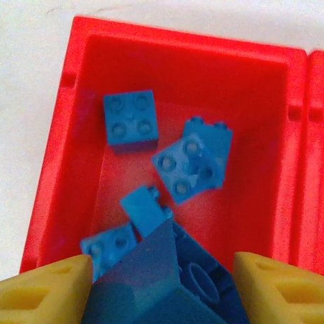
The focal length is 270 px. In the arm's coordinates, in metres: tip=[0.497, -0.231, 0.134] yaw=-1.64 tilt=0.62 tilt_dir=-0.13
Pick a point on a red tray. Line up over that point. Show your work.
Red tray: at (54, 175)
Going straight down, the gripper lands at: (162, 268)
Gap right in the picture ~ -0.049 m
Gap up in the picture ~ 0.037 m
Picture right, in the arm's axes = (cos(yaw), sin(yaw)) = (cos(-1.64), sin(-1.64)) = (-0.069, -0.998)
Picture up, in the arm's axes = (-sin(yaw), cos(yaw)) = (0.998, -0.069)
Move = gap right * picture right + gap up * picture up = -0.049 * (-0.069, -0.998) + 0.037 * (0.998, -0.069) = (0.040, 0.046) m
Target = tip + move = (0.497, -0.231) + (0.040, 0.046) = (0.537, -0.185) m
Distance to move = sqrt(0.040**2 + 0.046**2) = 0.061 m
Lined up already (within 0.02 m)? 0.061 >= 0.02, so no
